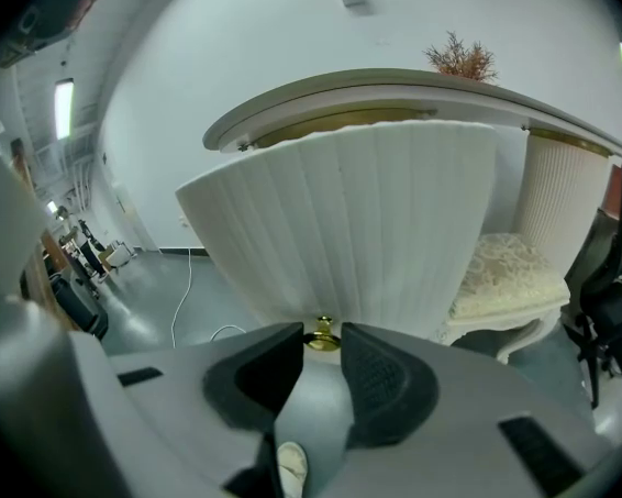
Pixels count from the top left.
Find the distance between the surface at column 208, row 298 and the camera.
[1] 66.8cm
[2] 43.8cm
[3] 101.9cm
3
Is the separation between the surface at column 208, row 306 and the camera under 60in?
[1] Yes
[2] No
1
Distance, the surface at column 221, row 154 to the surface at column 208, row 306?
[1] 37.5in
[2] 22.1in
1
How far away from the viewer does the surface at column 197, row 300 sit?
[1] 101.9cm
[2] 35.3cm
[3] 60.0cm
1
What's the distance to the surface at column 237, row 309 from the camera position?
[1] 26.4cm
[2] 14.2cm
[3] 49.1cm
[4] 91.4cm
4
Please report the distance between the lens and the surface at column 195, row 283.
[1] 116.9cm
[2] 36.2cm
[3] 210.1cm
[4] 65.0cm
1
